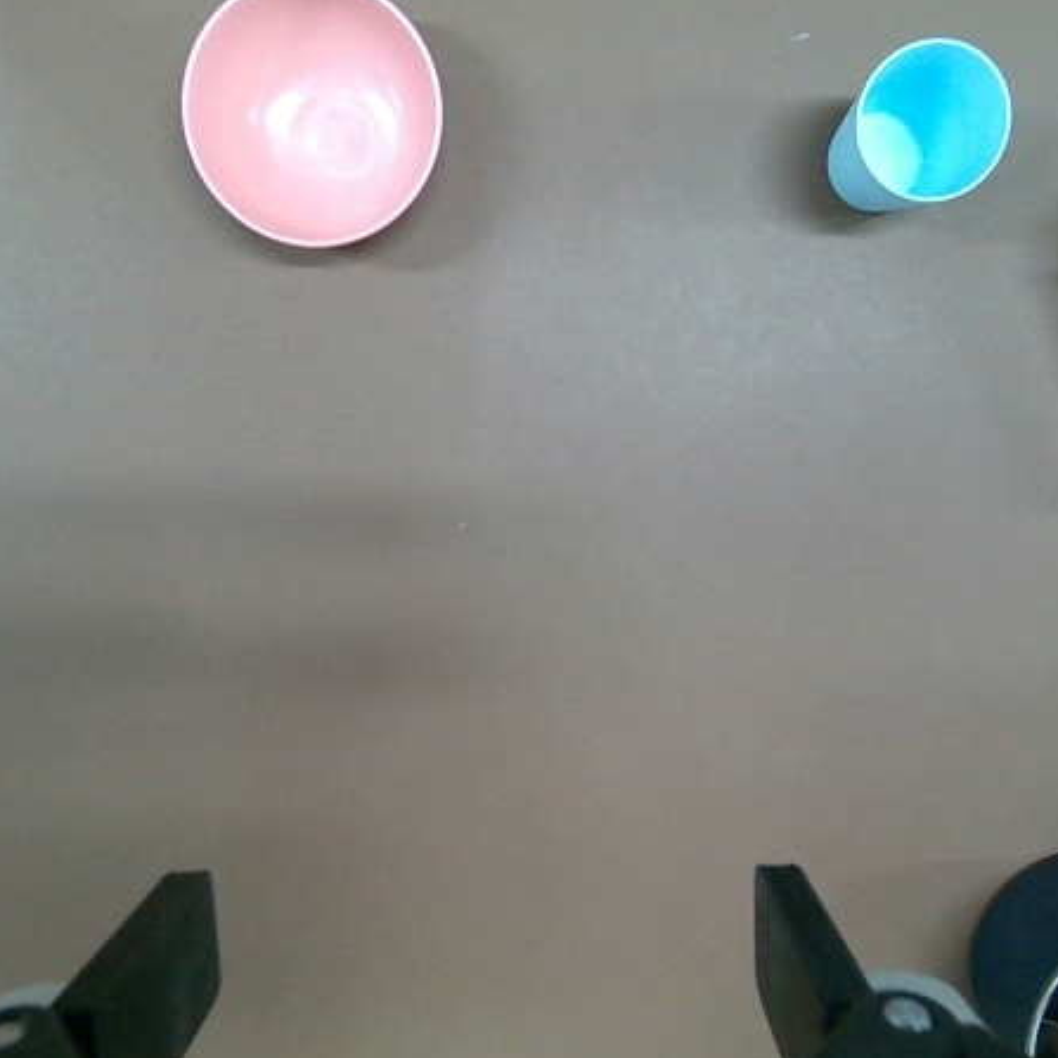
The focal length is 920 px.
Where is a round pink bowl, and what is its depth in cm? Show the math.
Pixel: (311, 107)
Edges: (183, 111), (441, 111)
Span in the image = 441 − 183 = 258 px
Real span ≈ 13.4 cm
Distance = focal length × real span / span in the image = 920 × 13.4 / 258 = 47.8 cm
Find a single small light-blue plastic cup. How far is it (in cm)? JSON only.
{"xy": [924, 121], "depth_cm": 50.9}
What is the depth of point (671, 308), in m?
0.544
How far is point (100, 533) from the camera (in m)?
0.565
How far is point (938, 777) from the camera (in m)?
0.594
